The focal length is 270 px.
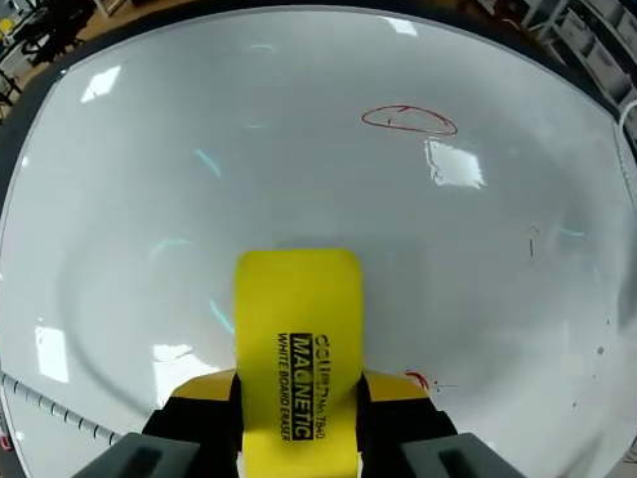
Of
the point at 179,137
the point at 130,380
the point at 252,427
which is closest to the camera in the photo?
the point at 252,427

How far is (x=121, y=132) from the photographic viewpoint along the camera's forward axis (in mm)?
148

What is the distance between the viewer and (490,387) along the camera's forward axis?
4.61 inches

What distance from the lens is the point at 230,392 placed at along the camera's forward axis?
0.08 meters

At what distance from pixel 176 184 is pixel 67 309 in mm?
112

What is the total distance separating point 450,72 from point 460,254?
154 millimetres

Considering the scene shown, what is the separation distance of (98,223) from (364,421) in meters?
0.18

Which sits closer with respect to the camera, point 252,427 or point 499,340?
point 252,427

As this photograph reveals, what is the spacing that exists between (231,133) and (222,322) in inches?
4.23

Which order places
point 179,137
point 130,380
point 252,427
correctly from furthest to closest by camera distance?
point 179,137 → point 130,380 → point 252,427

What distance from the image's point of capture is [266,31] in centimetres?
17.7

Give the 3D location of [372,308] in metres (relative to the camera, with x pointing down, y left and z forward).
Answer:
(0.033, -0.026, 0.126)

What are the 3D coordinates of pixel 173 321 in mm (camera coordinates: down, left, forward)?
(41, 73, 119)

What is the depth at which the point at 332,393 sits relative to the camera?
94 mm

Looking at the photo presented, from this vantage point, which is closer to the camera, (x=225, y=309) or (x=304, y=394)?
(x=304, y=394)

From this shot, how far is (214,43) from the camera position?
17.3cm

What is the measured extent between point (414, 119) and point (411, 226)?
74 mm

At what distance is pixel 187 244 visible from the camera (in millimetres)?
130

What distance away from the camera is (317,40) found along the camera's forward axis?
175mm

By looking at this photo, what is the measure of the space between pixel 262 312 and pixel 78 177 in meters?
0.18

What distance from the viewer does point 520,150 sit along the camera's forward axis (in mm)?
159

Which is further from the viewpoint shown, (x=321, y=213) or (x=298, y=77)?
(x=298, y=77)

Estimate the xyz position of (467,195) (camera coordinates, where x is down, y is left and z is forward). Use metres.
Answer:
(-0.027, -0.090, 0.145)
